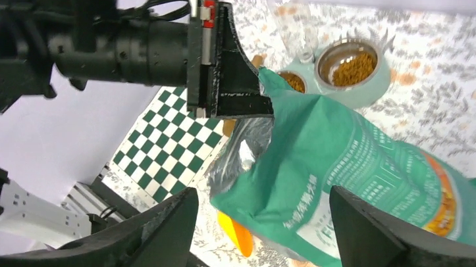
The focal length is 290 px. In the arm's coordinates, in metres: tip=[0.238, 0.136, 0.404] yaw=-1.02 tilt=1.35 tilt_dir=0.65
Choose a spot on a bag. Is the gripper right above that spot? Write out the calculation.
Bag: pixel (328, 150)
Spot straight below the gripper: (317, 233)
Offset right in the image ~ 0.019 m
Offset up in the image ~ 0.071 m
Image right, in the arm's axes = (cos(yaw), sin(yaw)) = (cos(-1.02), sin(-1.02)) = (0.523, -0.852)
Image up, in the arm's axes = (-sin(yaw), cos(yaw)) = (0.852, 0.523)
Move = offset right * image right + offset up * image up = 0.019 * (0.523, -0.852) + 0.071 * (0.852, 0.523) = (0.070, 0.021) m
Target = tip + move = (0.238, 0.136) + (0.070, 0.021) = (0.308, 0.157) m
Distance to move = sqrt(0.070**2 + 0.021**2) = 0.073 m
Lined up (within 0.02 m)? 0.073 >= 0.02, so no
